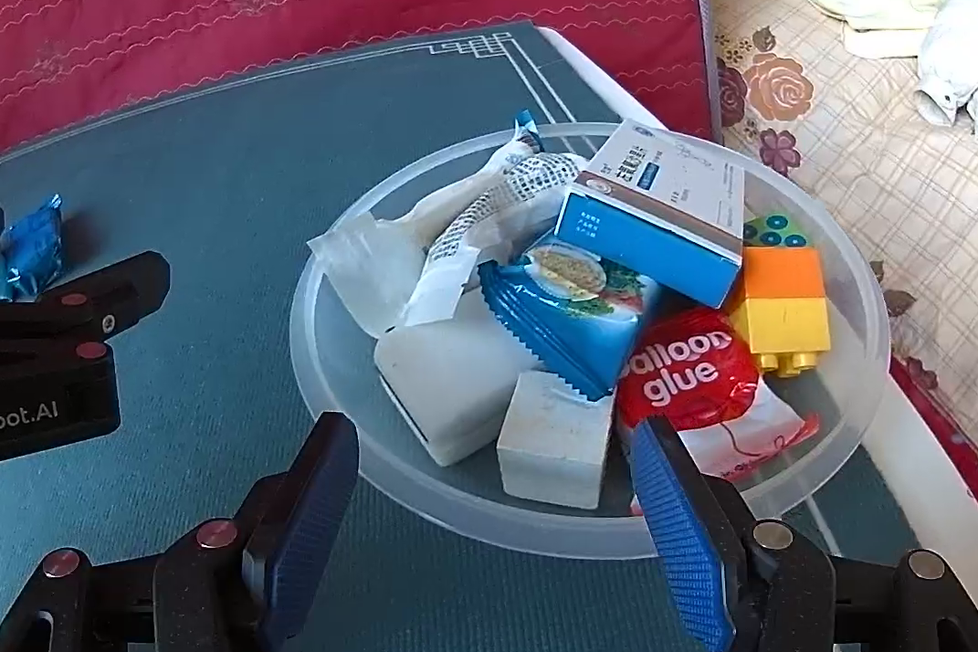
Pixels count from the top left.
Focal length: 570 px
Consider the blue biscuit packet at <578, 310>. Is the bowl at <334, 368> to its right or its left in the image?
(A) right (B) left
Answer:
B
With fingers that open to 4 inches, is the blue biscuit packet too wide for the gripper to close around it?
(A) Yes (B) No
Answer:
B
